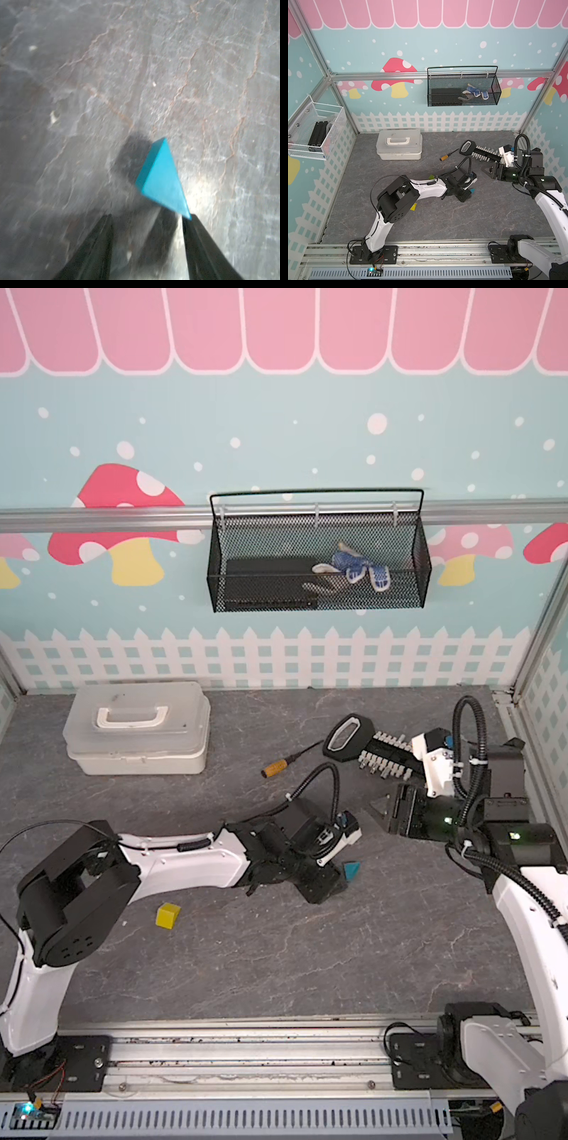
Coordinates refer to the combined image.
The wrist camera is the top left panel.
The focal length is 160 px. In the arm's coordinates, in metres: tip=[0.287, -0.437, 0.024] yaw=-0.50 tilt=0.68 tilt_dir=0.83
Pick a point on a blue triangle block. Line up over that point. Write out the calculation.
Blue triangle block: at (162, 180)
Spot straight below the gripper: (144, 222)
Error right in the image ≈ 0.006 m
Error up in the image ≈ 0.025 m
Image right, in the arm's axes = (cos(yaw), sin(yaw)) = (cos(-0.50), sin(-0.50)) = (0.878, -0.479)
Image up, in the arm's axes = (-sin(yaw), cos(yaw)) = (0.479, 0.878)
Move = error right · image right + error up · image up = 0.006 · (0.878, -0.479) + 0.025 · (0.479, 0.878) = (0.017, 0.019) m
New position = tip + move = (0.287, -0.437) + (0.017, 0.019) = (0.304, -0.418) m
Length of the move = √(0.017² + 0.019²) = 0.025 m
Lined up to begin with (within 0.02 m)? 0.025 ≥ 0.02, so no
